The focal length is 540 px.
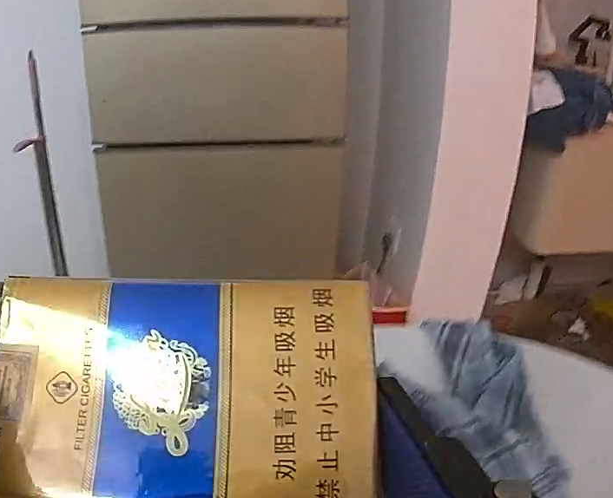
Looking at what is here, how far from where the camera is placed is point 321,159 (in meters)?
1.121

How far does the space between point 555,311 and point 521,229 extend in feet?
2.058

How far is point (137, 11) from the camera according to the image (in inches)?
35.91

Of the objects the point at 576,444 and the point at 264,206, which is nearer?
the point at 576,444

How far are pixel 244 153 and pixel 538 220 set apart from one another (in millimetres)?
858

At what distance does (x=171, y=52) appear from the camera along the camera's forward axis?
3.163 feet

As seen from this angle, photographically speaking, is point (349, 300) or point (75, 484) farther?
point (349, 300)

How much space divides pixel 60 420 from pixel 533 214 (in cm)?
149.9

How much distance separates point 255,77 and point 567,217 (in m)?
0.967

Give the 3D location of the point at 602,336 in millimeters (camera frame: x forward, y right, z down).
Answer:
(1789, 1146, 321)

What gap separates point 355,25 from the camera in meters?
1.509

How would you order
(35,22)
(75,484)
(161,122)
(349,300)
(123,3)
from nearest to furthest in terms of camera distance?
(75,484)
(349,300)
(123,3)
(161,122)
(35,22)

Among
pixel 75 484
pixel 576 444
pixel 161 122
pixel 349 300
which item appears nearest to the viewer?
pixel 75 484

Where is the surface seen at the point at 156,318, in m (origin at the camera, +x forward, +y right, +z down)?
(0.113, -0.032, 0.016)

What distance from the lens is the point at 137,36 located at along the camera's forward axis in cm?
93.5

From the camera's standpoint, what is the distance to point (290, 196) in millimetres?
1148

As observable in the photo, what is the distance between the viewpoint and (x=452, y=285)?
145.2cm

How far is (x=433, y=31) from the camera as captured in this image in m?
1.199

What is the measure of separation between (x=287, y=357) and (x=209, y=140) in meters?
0.998

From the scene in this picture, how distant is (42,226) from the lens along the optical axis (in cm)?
162.0

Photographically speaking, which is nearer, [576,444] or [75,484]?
[75,484]

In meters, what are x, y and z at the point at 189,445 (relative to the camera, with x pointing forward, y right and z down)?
(0.102, -0.022, 0.040)

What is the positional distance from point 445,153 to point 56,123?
1.129 metres
